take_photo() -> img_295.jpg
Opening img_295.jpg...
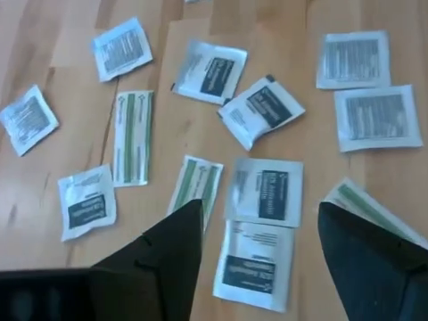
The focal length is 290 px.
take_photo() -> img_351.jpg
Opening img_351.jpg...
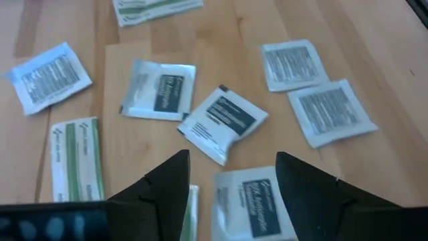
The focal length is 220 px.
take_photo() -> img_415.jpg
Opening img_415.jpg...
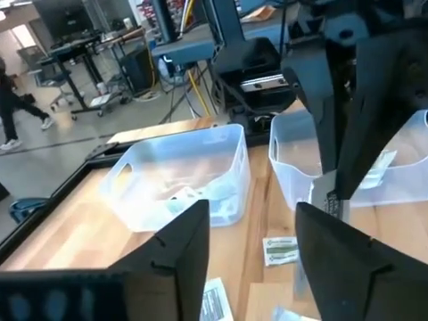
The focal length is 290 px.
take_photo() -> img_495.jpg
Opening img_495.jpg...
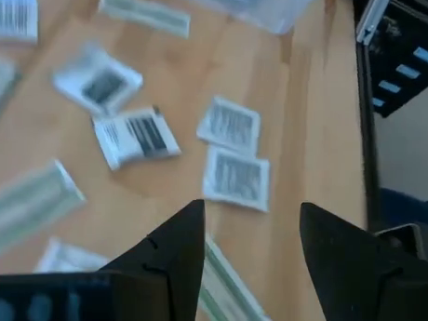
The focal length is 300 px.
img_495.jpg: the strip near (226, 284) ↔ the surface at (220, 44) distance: 24.3 cm
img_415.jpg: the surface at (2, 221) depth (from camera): 242.4 cm
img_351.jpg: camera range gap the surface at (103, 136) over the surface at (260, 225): 2.5 cm
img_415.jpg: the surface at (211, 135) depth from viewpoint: 47.2 cm
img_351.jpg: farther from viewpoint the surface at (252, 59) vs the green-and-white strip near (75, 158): the surface at (252, 59)
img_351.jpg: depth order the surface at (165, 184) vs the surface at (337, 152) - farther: the surface at (337, 152)
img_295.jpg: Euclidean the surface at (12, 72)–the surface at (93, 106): 12.1 cm
